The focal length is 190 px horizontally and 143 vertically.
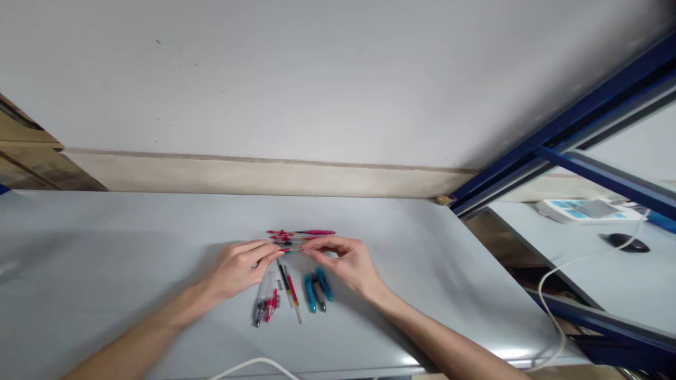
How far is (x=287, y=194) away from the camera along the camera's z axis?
18.52 inches

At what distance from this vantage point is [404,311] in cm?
25.5

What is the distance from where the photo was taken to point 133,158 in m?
0.330

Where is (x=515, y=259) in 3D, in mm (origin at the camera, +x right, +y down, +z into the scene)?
(890, 476, 1170)

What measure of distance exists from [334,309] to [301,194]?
12.10 inches

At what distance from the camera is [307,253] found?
0.945ft

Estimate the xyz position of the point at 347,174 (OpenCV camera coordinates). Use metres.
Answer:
(0.019, -0.048, 0.456)

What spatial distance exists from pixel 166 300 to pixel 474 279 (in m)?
0.637

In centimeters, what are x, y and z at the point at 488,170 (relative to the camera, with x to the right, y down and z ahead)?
(32.7, -5.7, 49.4)

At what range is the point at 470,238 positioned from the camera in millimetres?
502

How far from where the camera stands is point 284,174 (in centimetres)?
42.2

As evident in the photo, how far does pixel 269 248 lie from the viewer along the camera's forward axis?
0.884ft

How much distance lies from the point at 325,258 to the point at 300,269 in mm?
90

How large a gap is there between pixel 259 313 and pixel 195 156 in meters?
0.411

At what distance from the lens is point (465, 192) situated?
544 mm

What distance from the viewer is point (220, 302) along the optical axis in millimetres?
231

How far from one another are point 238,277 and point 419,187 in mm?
474
